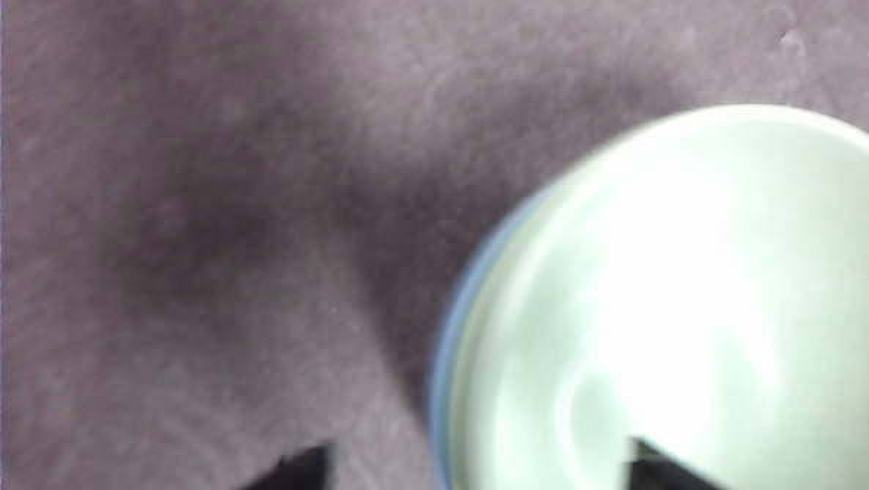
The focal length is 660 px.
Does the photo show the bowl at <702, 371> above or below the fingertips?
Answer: above
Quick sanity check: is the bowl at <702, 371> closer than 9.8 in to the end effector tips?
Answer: yes
